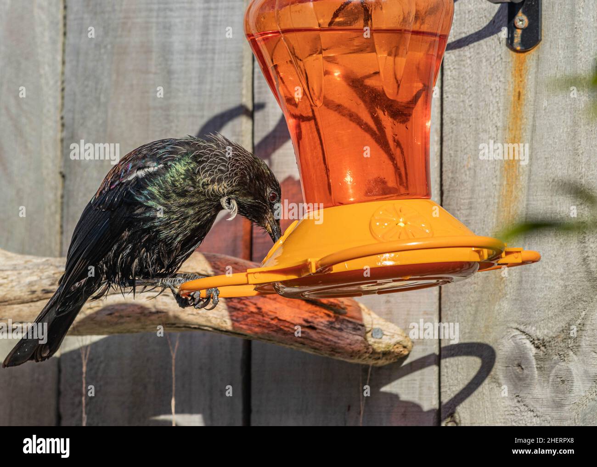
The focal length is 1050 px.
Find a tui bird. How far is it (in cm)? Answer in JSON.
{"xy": [155, 225], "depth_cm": 82.1}
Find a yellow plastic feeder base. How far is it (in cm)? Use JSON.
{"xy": [368, 253], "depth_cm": 62.7}
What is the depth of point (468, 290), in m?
0.932
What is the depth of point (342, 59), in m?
0.725
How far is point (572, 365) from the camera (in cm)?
91.0
